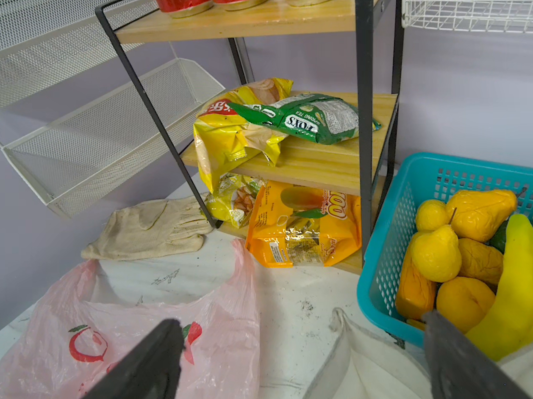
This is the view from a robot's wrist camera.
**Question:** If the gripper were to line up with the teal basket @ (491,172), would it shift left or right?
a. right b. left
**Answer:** a.

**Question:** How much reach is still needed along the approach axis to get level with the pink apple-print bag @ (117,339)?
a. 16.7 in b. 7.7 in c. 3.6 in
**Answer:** b.

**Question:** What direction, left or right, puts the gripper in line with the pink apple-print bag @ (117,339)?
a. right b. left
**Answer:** b.

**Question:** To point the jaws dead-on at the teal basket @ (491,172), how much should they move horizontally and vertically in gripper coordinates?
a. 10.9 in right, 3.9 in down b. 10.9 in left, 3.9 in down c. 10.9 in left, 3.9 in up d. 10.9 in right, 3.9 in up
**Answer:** a.

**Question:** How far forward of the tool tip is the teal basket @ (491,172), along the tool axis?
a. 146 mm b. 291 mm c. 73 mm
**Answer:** b.

